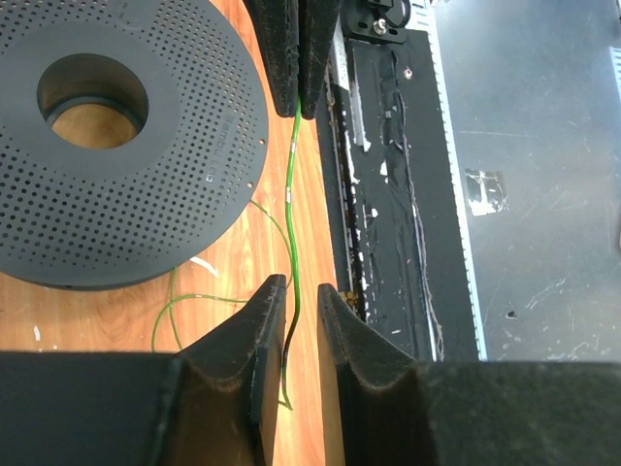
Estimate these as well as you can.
**Question:** Please report the distance between the lens and pixel (138, 54). Answer in m.
**Answer:** 0.238

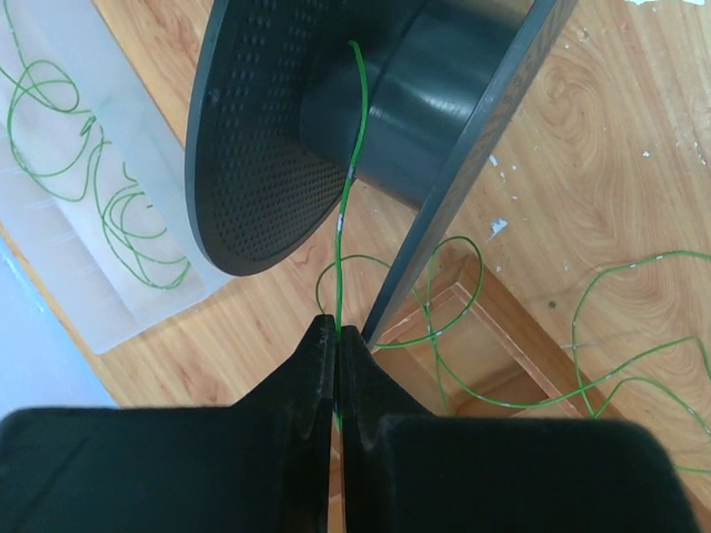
**Question:** Please report the distance between the lens and pixel (363, 62). Answer in m.
**Answer:** 0.151

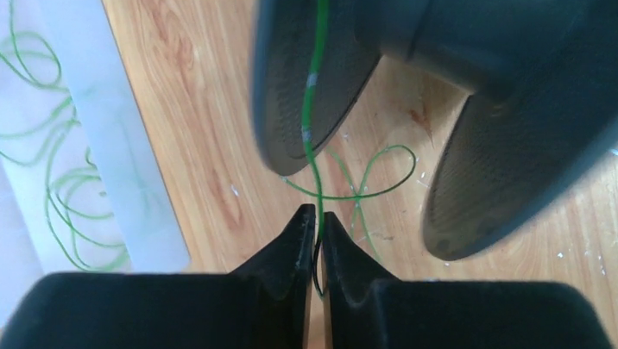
**Question:** Please report the distance between the lens and pixel (343, 134). Answer in m.
**Answer:** 0.261

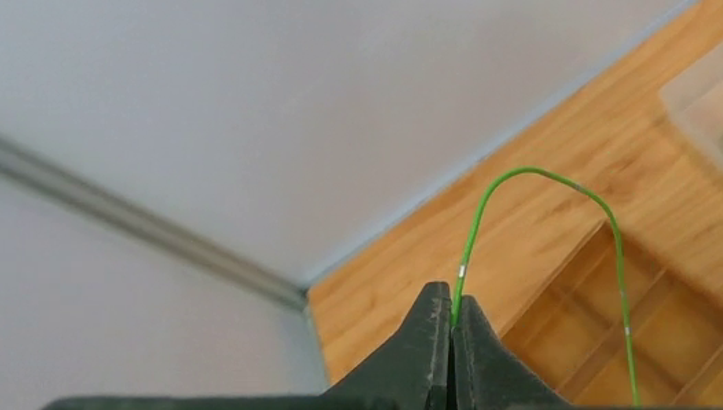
**Question:** Please report the distance between the lens and pixel (428, 324). Answer in m.
**Answer:** 0.112

